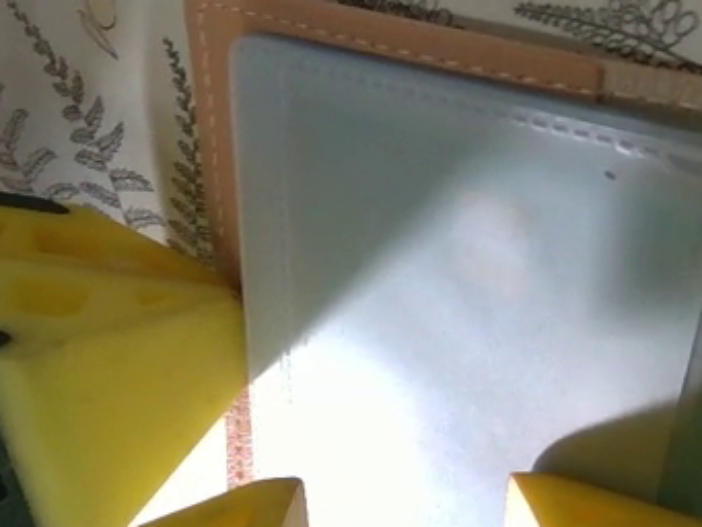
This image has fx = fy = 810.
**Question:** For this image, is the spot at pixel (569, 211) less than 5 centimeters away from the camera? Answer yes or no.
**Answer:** No.

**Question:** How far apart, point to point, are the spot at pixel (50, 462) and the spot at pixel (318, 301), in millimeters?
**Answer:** 38 millimeters.

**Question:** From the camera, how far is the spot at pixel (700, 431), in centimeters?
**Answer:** 8.0 centimeters.

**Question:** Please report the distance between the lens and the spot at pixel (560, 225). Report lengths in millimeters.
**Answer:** 80 millimeters.

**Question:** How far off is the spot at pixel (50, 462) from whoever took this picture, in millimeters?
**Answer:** 100 millimeters.

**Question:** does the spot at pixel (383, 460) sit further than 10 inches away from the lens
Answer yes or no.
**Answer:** No.

